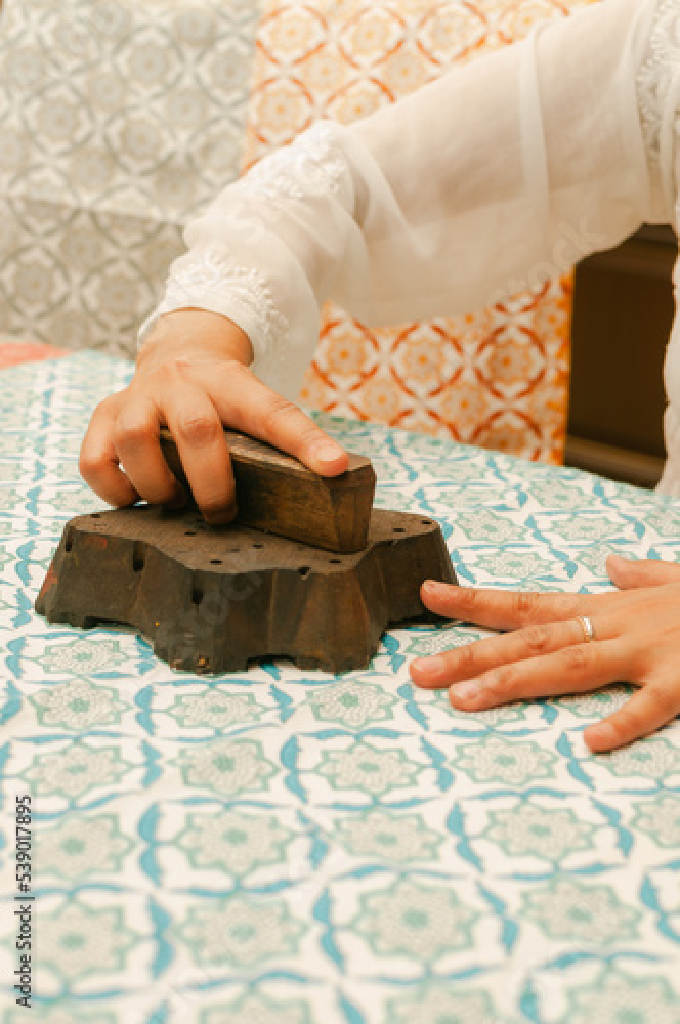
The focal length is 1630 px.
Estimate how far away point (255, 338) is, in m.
0.876
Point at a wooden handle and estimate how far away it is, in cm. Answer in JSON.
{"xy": [293, 494], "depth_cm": 67.7}
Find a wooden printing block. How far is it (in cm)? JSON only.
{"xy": [240, 588], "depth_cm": 64.5}
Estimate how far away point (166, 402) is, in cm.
73.4
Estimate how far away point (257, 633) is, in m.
0.654
